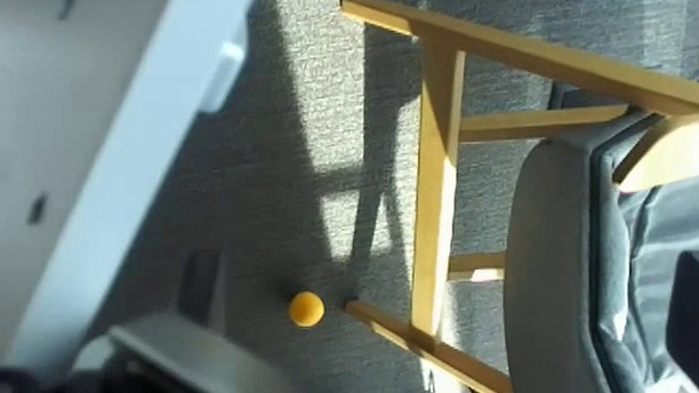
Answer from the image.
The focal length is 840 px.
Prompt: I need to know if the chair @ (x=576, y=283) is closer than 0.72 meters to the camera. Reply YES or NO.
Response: NO.

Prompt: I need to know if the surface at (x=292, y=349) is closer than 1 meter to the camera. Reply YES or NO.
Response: NO.

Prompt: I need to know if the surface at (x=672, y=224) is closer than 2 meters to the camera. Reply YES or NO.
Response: YES.

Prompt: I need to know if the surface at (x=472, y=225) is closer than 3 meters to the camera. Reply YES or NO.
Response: YES.

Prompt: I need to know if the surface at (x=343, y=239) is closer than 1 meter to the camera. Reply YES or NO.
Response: NO.

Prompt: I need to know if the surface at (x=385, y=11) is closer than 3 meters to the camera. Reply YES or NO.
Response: YES.

